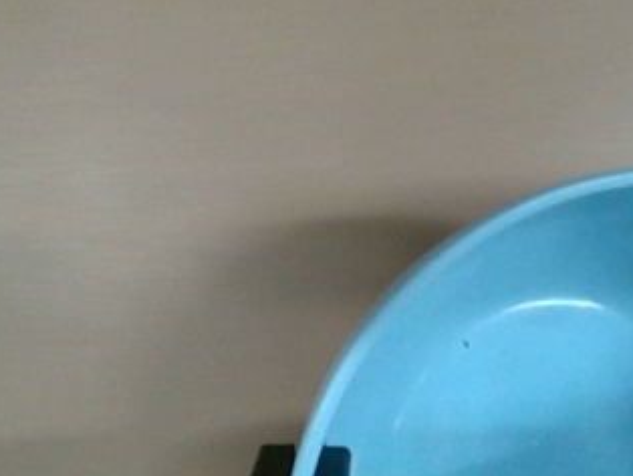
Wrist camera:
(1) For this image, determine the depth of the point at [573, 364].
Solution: 178 millimetres, roughly.
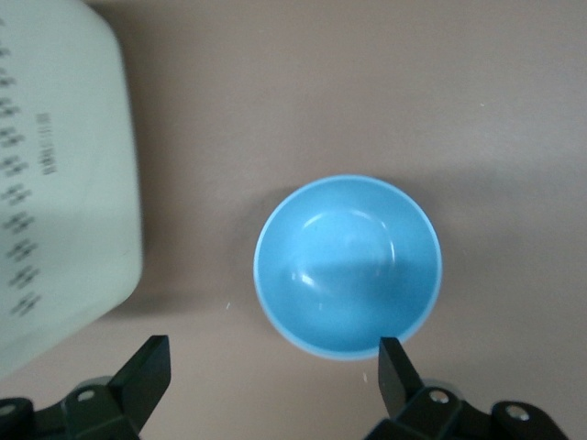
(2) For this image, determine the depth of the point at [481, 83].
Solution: 292 millimetres, roughly.
